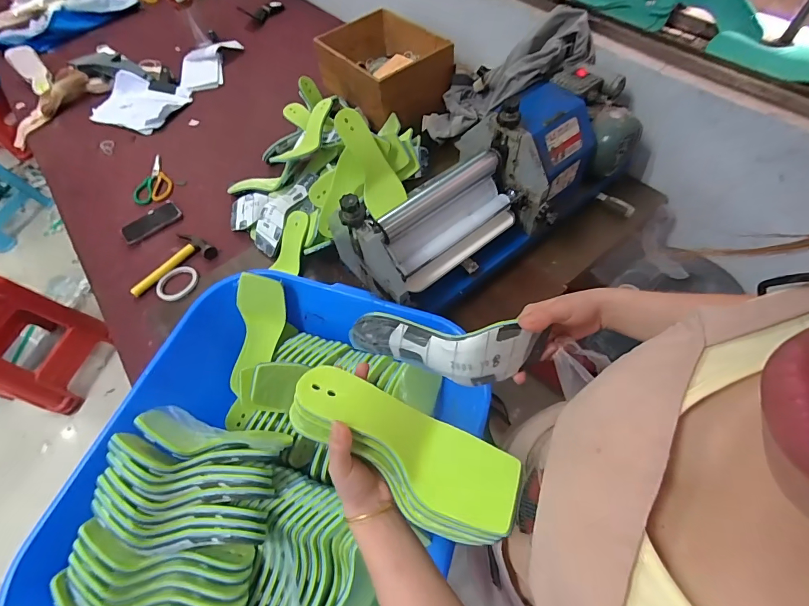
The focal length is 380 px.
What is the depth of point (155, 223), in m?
1.01
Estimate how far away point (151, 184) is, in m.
1.10
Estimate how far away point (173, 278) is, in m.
0.90
